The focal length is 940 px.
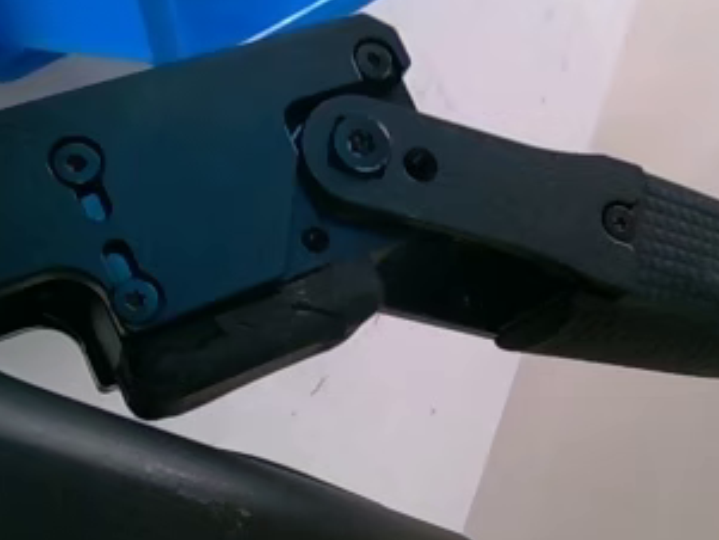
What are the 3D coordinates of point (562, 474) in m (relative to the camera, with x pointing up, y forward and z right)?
(-0.188, 0.846, 0.187)

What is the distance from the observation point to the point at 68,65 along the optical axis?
0.895 feet

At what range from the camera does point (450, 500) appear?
0.541 meters

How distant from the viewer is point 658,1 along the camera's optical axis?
1013 millimetres

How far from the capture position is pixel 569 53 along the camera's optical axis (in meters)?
0.577

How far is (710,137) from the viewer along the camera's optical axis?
936mm

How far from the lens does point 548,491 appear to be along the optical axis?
0.847 meters

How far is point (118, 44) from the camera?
0.713 feet

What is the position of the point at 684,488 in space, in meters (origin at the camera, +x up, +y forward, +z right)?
(-0.190, 0.792, 0.283)

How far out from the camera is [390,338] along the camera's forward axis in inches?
17.95

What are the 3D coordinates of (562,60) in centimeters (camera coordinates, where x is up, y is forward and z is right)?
(12.8, 57.2, 12.5)

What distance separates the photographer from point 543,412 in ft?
2.862
